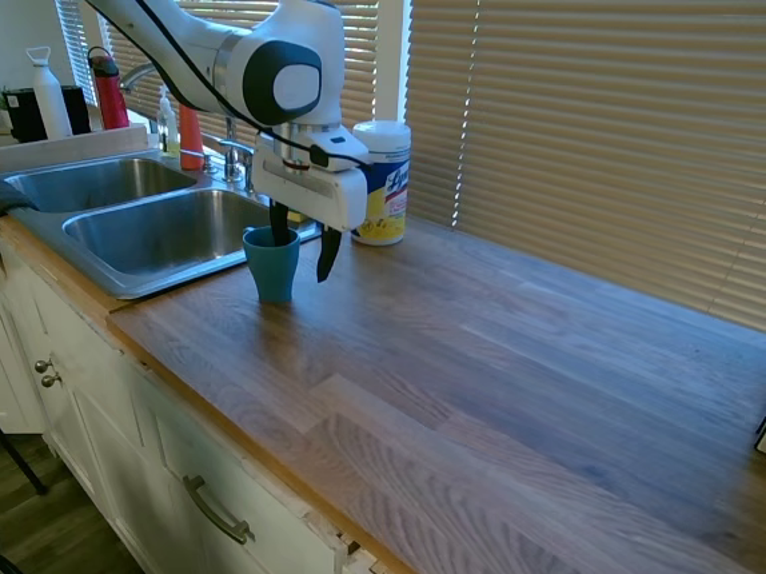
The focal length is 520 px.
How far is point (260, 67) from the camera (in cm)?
52.6
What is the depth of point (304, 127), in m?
0.632
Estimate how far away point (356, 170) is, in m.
0.653
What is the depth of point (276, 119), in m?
0.565
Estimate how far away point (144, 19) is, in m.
0.526
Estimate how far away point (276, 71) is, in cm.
53.1
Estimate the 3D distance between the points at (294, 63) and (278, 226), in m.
0.272
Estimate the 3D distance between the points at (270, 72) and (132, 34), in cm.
14.5
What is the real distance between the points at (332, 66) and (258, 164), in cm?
19.4
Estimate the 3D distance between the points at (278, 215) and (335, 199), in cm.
13.8
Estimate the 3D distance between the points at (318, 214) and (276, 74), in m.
0.198
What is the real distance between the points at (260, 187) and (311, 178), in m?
0.112
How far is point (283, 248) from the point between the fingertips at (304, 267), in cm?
4.5
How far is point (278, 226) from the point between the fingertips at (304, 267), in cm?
7.2
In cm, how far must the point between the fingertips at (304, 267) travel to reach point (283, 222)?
7.3
